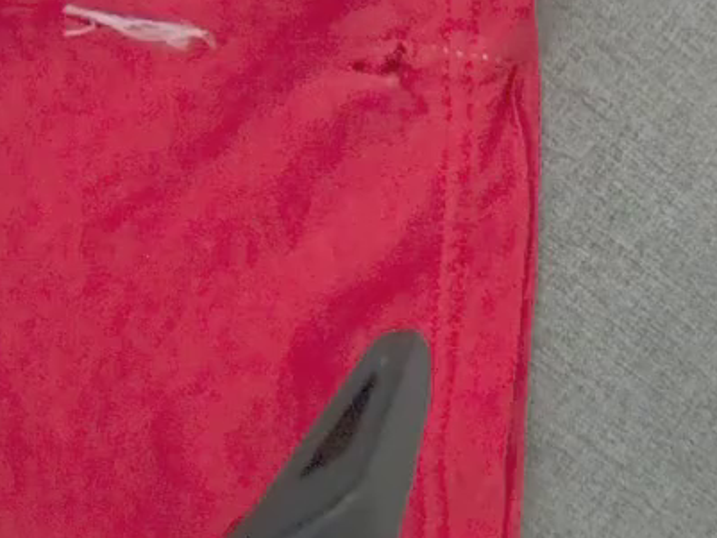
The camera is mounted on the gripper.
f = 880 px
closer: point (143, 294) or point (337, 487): point (337, 487)
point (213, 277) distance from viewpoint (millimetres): 204
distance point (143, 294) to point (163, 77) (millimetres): 46
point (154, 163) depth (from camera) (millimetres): 203
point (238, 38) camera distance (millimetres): 194
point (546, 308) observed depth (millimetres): 193
